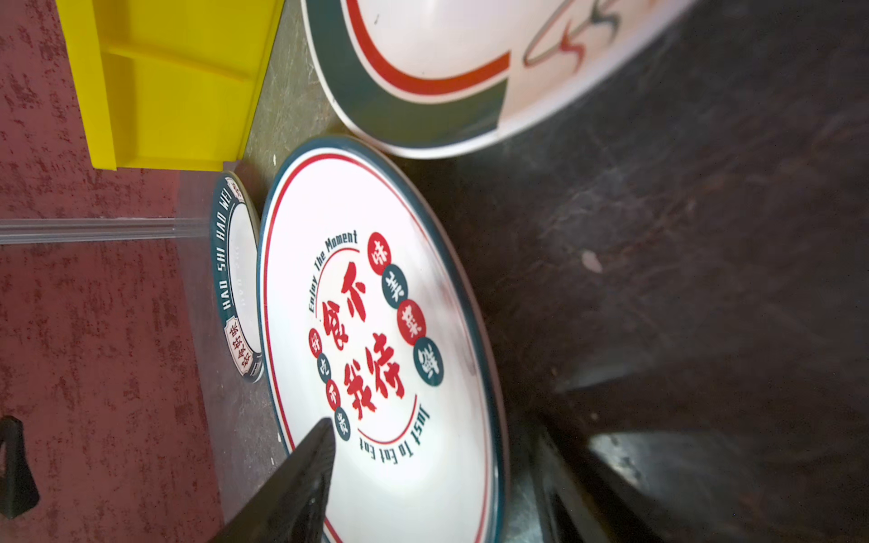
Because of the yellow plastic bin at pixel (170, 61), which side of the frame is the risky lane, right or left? left
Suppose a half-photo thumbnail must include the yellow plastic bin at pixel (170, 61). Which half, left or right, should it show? left
